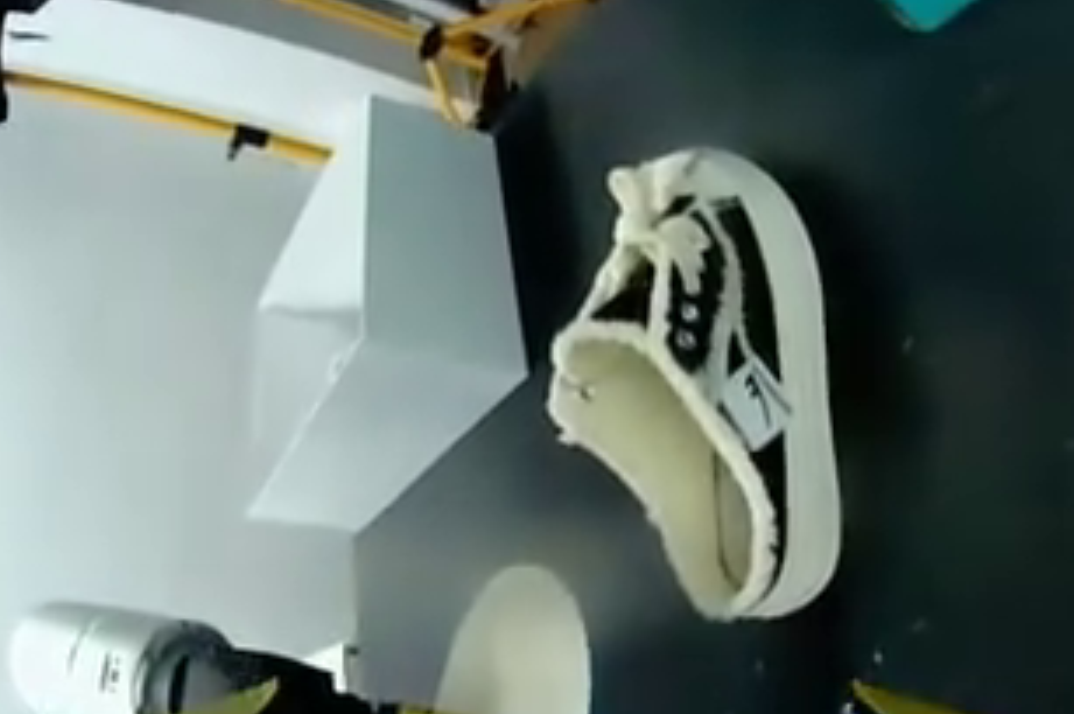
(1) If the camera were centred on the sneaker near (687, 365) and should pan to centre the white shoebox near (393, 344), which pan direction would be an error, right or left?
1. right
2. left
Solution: 1
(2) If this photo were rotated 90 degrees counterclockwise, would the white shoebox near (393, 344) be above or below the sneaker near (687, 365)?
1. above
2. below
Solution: 2
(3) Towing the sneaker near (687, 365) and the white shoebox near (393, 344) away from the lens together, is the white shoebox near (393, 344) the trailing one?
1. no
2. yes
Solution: 1
